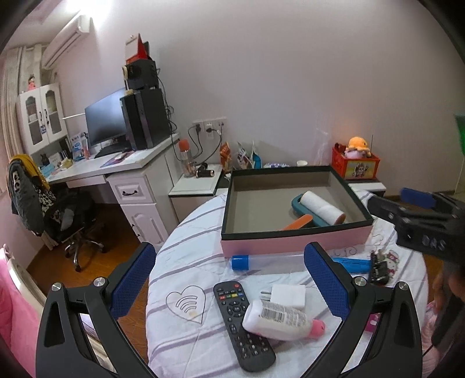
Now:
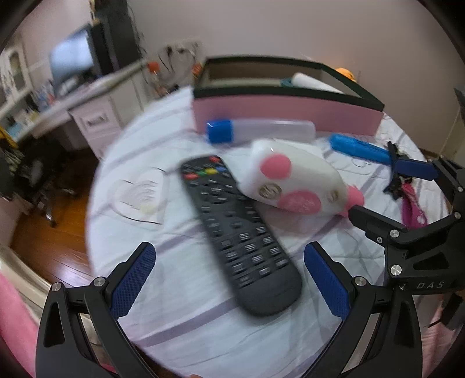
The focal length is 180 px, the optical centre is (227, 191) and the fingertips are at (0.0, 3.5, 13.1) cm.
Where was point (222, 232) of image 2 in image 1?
[237, 332]
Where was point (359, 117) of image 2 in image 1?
[349, 235]
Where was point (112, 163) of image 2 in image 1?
[163, 272]
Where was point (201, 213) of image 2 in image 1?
[226, 321]
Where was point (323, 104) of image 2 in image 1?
[318, 237]
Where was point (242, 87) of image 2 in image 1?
[256, 234]
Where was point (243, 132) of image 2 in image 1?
[257, 264]
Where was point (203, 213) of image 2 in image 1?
[228, 321]
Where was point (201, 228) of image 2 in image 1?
[225, 328]
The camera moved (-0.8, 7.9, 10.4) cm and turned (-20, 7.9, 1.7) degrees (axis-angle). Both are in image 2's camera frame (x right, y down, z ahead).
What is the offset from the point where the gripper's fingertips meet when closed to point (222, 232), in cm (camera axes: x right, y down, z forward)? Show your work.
Same point in image 1: (237, 332)
Lens distortion: too large to triangulate
Estimated depth ≈ 11.2 cm
Right of the camera = (x - centre x) × depth / focal length = (222 - 227) × 11.2 / 180 = -0.3 cm
Down from the camera = (y - centre y) × depth / focal length = (232 - 191) × 11.2 / 180 = 2.6 cm
Offset = (right, down, depth) - fingertips = (-0.3, 2.6, 11.2) - (0.0, 3.5, 13.1) = (-0.3, -0.9, -1.9) cm
Between the fingers? maybe
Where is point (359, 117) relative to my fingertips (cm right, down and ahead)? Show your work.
Same point in image 1: (349, 235)
Lens distortion: too large to triangulate
Estimated depth ≈ 17.9 cm
Right of the camera ≈ 17.8 cm
Down from the camera ≈ -10.1 cm
Offset = (right, down, depth) - fingertips = (17.8, -10.1, 17.9) - (0.0, 3.5, 13.1) = (17.8, -13.6, 4.8) cm
Between the fingers? no
